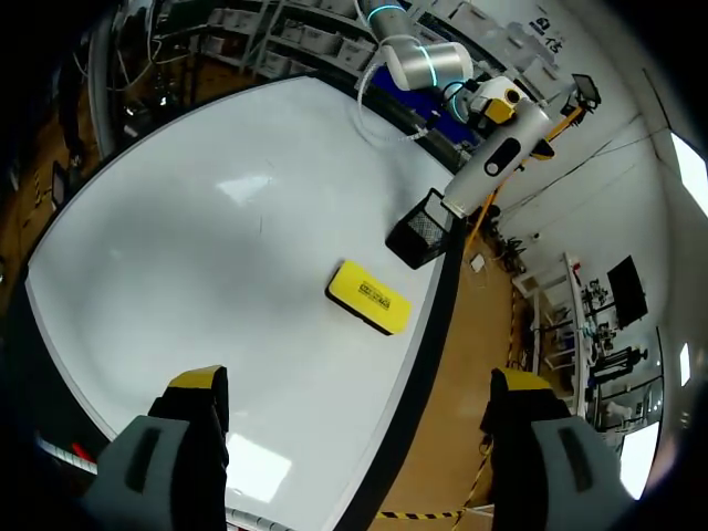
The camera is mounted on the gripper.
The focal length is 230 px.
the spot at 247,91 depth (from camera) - 382 millimetres
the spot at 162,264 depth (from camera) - 200 millimetres
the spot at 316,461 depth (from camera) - 194 millimetres
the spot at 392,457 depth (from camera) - 235 millimetres
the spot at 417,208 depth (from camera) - 339 millimetres
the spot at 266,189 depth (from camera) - 308 millimetres
